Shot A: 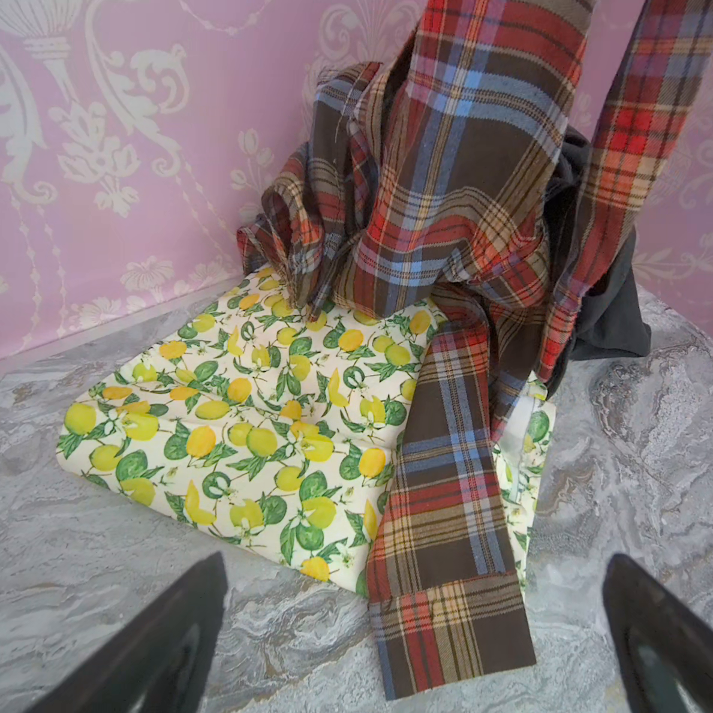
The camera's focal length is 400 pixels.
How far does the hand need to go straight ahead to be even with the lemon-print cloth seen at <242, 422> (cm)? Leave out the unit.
20.3
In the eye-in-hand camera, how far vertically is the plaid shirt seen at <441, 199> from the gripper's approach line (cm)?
up 5.4
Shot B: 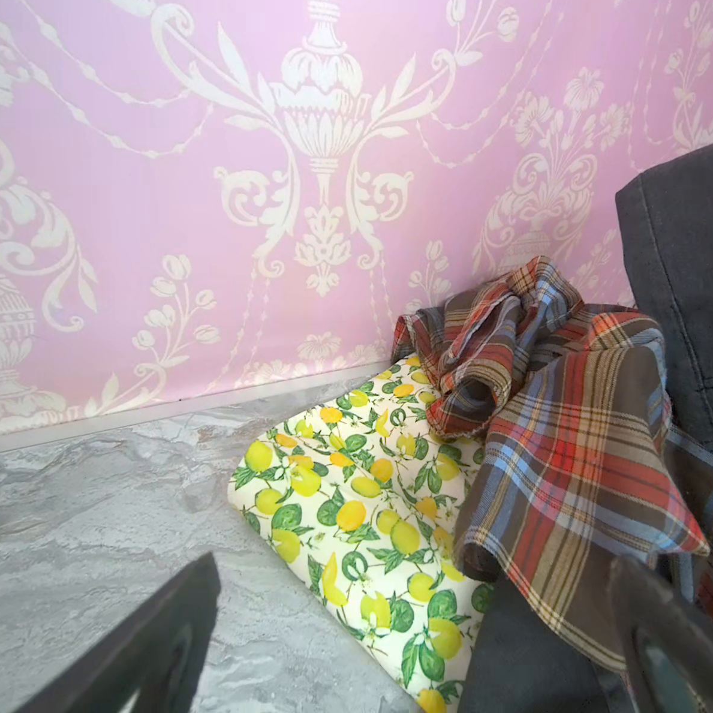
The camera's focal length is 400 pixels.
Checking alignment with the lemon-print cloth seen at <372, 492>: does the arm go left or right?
left
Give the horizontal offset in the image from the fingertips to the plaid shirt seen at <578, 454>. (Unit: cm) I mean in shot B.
right 8.5
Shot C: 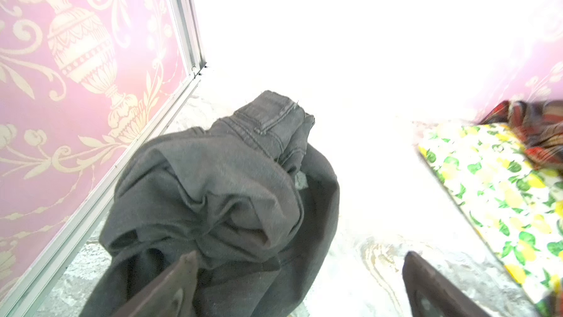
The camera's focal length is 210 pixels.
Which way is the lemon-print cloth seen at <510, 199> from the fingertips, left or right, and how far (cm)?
right 32.3
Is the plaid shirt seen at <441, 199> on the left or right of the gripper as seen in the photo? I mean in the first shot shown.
right
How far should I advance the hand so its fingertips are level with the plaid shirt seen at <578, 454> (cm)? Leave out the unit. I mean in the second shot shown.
9.7
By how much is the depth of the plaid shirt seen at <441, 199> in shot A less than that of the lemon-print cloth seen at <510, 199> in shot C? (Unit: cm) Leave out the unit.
8.6
